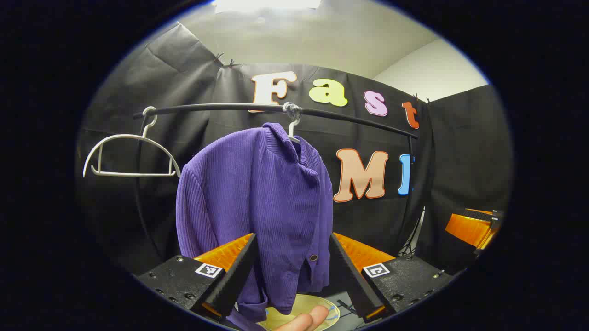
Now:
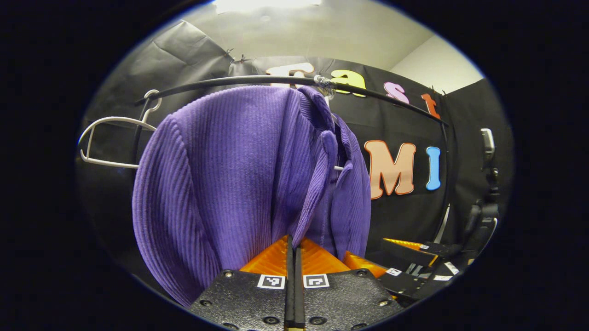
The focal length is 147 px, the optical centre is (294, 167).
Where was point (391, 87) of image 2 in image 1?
[371, 96]
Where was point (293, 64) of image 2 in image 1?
[278, 72]
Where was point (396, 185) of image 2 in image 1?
[367, 190]
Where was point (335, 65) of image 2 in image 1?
[318, 74]
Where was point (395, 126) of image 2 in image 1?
[369, 135]
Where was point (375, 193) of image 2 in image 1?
[345, 197]
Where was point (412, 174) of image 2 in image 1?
[384, 180]
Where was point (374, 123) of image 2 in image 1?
[348, 132]
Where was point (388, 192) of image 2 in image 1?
[358, 196]
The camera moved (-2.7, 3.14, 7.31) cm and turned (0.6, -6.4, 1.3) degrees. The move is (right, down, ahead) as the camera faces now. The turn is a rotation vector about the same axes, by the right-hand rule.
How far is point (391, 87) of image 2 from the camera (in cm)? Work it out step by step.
Same point in image 1: (371, 96)
Lens distortion: too large to triangulate
Estimated depth: about 58.4 cm
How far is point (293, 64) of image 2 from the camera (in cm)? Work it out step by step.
Same point in image 1: (278, 72)
Lens distortion: too large to triangulate
Estimated depth: about 62.2 cm
